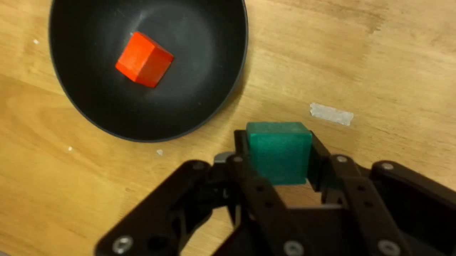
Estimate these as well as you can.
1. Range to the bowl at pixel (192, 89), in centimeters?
26.8 centimeters
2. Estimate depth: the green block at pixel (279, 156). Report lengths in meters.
0.150 meters
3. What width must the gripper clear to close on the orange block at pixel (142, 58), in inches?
1.7 inches
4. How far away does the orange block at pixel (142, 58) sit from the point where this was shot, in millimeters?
234 millimeters
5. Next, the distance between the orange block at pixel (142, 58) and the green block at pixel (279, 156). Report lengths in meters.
0.157 meters
